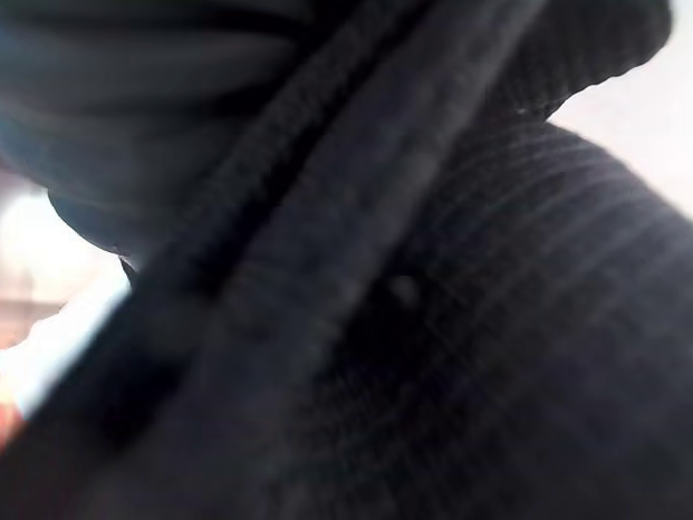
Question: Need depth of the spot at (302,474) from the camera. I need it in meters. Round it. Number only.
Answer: 0.04

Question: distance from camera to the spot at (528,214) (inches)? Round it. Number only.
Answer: 3

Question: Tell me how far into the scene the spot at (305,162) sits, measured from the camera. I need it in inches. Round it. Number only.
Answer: 2

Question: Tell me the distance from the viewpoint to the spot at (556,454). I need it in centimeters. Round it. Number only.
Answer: 5

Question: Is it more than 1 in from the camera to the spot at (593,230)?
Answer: Yes.

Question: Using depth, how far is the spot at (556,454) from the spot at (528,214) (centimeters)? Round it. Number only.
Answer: 4

